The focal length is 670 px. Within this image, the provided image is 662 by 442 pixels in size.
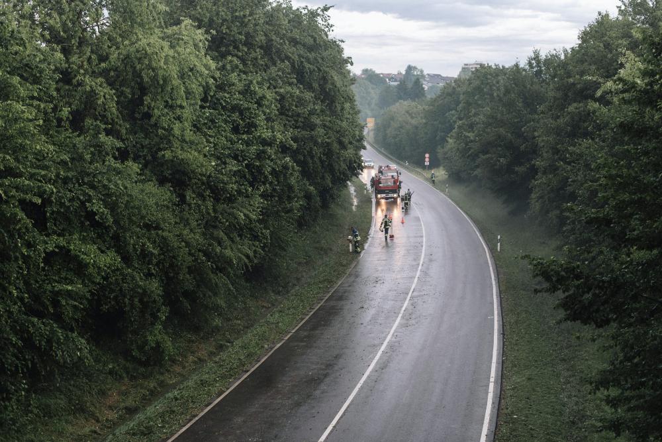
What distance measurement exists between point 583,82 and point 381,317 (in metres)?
18.0

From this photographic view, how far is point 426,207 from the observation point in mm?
58344

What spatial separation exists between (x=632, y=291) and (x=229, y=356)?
45.0 feet

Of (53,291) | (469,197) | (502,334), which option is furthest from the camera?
(469,197)

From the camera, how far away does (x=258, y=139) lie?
29109 millimetres

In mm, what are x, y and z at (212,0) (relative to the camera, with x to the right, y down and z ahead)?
(-6136, -11383, 34500)

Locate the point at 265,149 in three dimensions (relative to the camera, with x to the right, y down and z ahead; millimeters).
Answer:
(-2829, -3102, 28984)

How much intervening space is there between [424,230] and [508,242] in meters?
6.79

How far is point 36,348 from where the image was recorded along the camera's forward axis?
16.0m

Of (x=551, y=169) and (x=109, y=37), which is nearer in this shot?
(x=109, y=37)

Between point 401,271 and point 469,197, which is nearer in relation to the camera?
point 401,271

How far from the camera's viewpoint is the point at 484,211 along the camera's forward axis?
56.7 m

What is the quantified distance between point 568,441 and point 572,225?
16.0 metres

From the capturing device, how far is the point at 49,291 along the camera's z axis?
1614 cm

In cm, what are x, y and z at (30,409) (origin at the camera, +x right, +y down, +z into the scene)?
(-702, 441, 1563)

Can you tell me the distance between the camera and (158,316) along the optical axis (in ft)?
67.7

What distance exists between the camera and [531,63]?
5156 cm

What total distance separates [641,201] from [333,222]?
34830mm

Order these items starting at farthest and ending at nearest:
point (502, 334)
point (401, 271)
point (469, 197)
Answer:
point (469, 197) → point (401, 271) → point (502, 334)

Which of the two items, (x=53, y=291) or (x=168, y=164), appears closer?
(x=53, y=291)

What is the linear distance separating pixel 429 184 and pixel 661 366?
2629 inches

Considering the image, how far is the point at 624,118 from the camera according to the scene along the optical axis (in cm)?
1280

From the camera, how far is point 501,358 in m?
20.9
